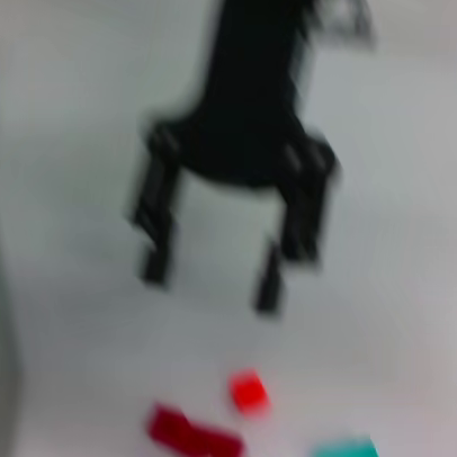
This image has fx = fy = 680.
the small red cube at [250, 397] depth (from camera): 37.2 cm
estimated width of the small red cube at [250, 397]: 1.8 cm
